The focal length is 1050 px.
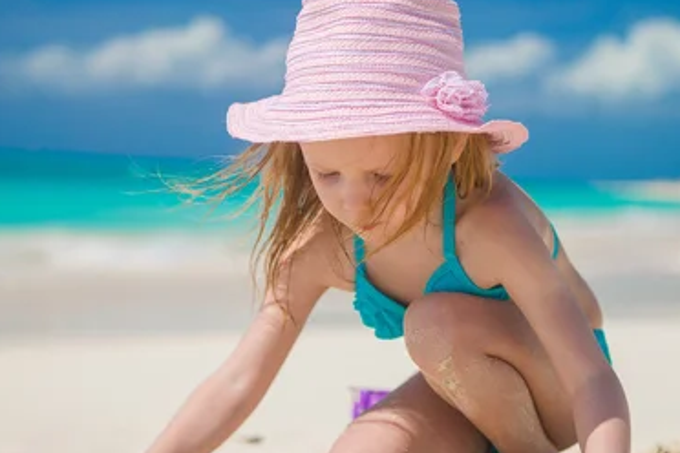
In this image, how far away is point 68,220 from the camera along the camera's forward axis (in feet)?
58.2

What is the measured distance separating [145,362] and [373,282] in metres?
2.92

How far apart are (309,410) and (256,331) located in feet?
5.65

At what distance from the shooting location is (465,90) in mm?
2322

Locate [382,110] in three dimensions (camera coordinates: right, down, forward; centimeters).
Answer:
(9, -25, 225)

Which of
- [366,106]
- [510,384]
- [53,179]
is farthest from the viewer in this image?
[53,179]

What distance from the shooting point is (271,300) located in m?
2.85

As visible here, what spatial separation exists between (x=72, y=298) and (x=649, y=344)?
4.28m

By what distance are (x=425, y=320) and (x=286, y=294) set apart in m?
0.42

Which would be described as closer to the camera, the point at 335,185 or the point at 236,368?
the point at 335,185

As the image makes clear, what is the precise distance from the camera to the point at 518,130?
2453 mm

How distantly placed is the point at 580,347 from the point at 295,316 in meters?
0.82

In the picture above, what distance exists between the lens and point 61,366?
535 centimetres

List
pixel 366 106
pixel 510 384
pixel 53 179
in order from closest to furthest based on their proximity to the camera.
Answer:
pixel 366 106 → pixel 510 384 → pixel 53 179

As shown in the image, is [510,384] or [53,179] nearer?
[510,384]

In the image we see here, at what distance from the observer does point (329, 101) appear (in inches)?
90.7

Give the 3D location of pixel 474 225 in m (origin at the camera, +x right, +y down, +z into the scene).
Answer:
(0.32, 0.00, 2.52)

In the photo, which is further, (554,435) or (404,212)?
(554,435)

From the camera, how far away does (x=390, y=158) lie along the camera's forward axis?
2322mm

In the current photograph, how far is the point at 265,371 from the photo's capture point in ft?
9.14

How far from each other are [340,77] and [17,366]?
11.6ft

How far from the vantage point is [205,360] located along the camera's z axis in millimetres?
5563

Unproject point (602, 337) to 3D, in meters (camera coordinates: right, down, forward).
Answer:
(0.77, 0.33, 3.07)
